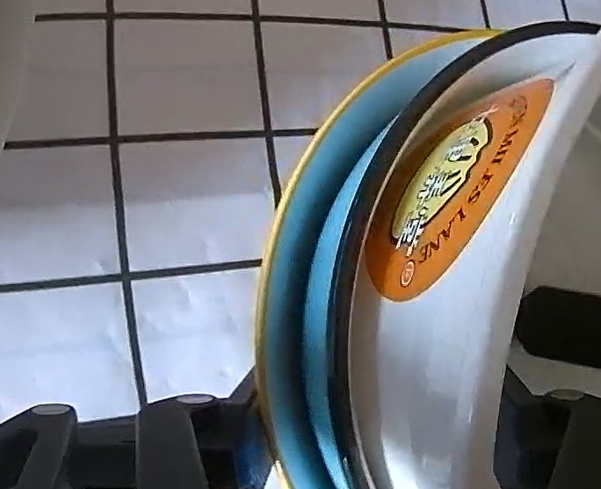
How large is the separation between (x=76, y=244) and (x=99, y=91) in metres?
0.045

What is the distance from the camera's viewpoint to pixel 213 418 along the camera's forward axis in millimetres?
101

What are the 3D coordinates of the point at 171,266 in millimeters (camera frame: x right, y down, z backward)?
(-36, 6, -184)

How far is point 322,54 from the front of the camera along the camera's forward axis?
0.210 m

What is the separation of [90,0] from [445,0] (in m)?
0.130

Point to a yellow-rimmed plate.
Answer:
[278, 269]

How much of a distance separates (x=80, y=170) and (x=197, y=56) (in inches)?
1.98

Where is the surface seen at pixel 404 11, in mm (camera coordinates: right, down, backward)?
(36, -84, -225)

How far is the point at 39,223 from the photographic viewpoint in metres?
0.171

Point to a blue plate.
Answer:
(326, 295)

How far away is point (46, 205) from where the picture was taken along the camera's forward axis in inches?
6.78

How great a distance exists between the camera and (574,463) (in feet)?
0.254

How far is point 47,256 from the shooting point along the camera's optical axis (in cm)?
17.1

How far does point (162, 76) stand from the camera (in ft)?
0.622

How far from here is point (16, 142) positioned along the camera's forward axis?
17.1cm

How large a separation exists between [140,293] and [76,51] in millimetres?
73
